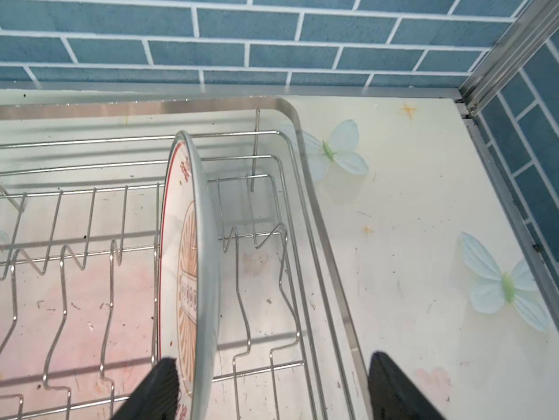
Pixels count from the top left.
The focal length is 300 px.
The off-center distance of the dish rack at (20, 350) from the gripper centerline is 20.9 cm left.
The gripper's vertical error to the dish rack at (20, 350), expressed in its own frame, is 13.0 cm down.
